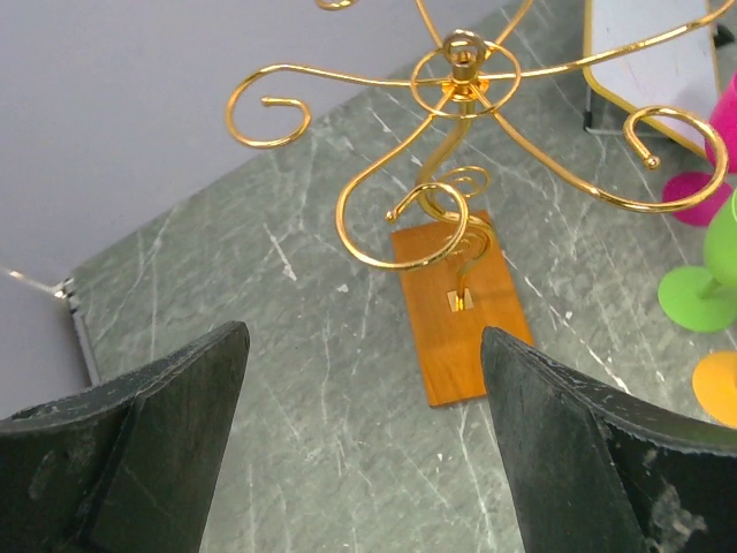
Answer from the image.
Relative to the camera, is the spot at (442, 22) nearer than the spot at (511, 383)? True or false?
Answer:
False
which is nearer, the spot at (475, 29) or the spot at (104, 525)
Answer:
spot at (104, 525)
What's the camera depth reading for the spot at (146, 335) (inches)? Number only.
Answer:
22.9
In this photo, does the spot at (167, 184) lie less than 10 inches from the point the shot was taken from? True or false?
Answer:
False
